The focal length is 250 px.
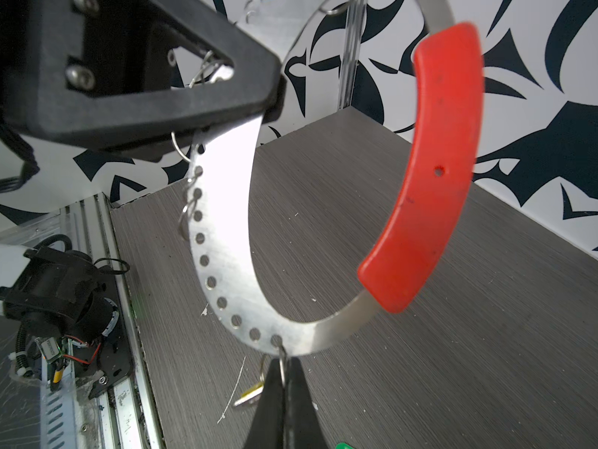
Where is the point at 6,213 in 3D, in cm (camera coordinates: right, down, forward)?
(-60.5, -2.2, 48.3)

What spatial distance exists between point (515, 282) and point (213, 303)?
52.8 cm

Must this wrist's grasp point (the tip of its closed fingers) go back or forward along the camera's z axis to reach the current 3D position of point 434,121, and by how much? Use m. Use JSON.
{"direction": "back", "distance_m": 0.017}

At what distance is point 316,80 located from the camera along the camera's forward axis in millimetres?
740

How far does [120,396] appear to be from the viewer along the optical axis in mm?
326

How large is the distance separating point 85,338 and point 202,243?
39.3 cm

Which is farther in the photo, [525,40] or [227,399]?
[525,40]

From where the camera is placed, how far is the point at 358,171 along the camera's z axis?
61.0 centimetres

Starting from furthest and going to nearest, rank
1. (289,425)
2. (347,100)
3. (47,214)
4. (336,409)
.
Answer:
1. (347,100)
2. (47,214)
3. (336,409)
4. (289,425)

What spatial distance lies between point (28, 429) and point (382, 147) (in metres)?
0.798

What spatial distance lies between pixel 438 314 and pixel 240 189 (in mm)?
419

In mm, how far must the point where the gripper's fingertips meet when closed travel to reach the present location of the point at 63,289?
333

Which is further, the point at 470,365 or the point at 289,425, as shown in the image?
the point at 470,365

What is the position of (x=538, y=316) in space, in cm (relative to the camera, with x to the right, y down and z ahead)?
(36.5, 13.1, 40.7)

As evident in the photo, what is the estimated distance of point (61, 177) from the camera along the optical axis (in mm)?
504

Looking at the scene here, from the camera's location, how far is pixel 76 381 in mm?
328

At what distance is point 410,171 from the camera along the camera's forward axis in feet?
0.252

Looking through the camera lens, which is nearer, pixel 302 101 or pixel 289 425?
pixel 289 425

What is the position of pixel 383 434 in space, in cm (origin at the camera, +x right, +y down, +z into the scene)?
(10.3, 24.1, 31.3)

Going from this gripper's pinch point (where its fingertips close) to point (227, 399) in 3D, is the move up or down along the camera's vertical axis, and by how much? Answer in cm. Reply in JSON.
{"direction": "down", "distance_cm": 16.8}

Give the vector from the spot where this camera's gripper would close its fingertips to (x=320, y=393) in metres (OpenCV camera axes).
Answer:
(0.034, 0.160, 0.242)

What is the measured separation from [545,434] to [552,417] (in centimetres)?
2.5

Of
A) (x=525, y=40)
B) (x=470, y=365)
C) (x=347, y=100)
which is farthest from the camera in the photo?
(x=347, y=100)

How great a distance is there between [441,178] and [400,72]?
712 millimetres

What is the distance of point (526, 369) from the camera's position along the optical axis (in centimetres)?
36.1

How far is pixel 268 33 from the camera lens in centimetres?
8.8

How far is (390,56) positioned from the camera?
0.661 m
